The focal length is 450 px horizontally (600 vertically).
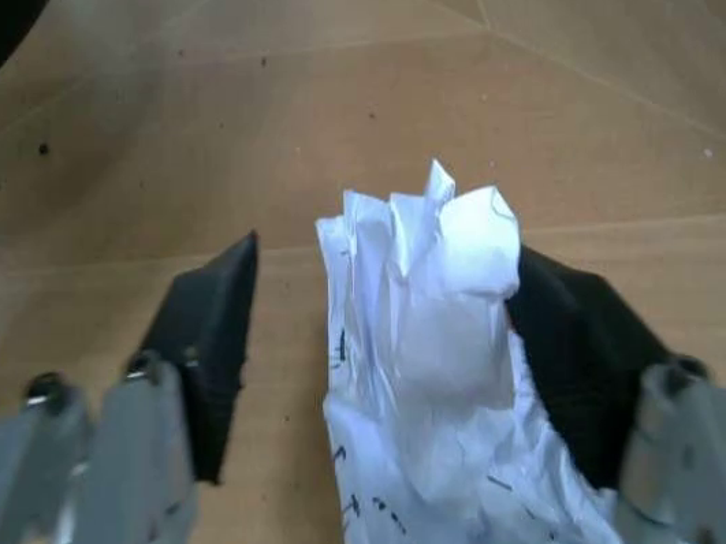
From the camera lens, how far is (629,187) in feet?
0.730

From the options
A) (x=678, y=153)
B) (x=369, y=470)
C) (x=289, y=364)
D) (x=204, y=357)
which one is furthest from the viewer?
(x=678, y=153)

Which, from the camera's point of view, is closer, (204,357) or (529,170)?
(204,357)

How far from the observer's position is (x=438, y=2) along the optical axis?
1.041 feet

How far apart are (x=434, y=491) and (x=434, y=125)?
0.551 feet

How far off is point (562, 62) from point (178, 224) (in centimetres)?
23.6

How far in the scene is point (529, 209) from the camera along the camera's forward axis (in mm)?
220

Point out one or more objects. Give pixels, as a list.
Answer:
- crumpled white tissue (431, 382)

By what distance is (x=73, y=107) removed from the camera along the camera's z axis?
288 millimetres

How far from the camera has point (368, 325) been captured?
0.139 m

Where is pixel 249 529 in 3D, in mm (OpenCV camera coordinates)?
(-41, 69, 156)

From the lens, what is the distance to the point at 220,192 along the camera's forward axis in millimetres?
239

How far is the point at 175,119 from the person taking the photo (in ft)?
0.897

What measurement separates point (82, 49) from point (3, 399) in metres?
0.229

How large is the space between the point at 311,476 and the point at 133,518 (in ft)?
0.355

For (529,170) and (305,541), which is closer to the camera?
(305,541)

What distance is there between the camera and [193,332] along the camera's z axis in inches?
3.60

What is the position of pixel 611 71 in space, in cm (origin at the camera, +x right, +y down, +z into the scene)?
(14.5, -8.8, 26.7)
